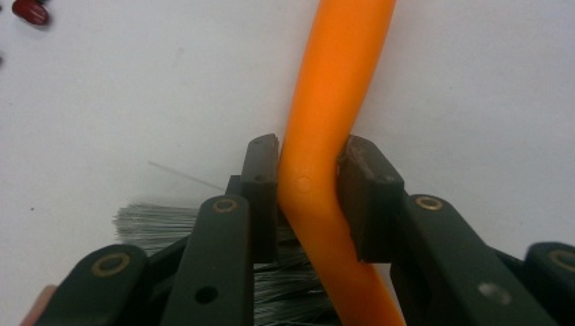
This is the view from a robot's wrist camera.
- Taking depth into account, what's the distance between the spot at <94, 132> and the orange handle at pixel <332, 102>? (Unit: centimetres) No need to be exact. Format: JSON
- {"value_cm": 9}
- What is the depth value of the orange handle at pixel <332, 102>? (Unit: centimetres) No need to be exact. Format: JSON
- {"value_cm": 9}
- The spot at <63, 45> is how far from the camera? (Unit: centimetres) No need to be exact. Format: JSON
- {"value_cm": 12}
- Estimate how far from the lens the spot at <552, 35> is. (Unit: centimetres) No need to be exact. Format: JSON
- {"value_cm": 11}
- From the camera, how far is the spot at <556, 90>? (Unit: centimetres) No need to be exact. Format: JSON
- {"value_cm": 11}
